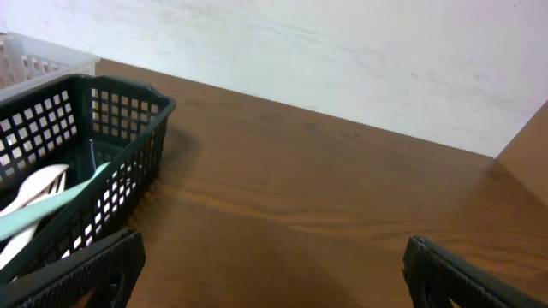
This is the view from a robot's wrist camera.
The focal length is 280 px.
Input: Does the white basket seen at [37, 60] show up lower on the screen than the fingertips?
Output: no
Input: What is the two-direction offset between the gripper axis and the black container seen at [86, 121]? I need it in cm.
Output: 22.8 cm left, then 3.3 cm down
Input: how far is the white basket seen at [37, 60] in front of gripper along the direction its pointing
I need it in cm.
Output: roughly 30.2 cm
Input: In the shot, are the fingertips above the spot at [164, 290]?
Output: yes
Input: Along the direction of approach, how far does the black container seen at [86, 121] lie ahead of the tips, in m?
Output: roughly 0.250 m
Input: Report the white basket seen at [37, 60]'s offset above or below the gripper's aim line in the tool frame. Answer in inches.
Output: 1.3 in up
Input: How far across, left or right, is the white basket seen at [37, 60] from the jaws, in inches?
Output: 12.1 in left
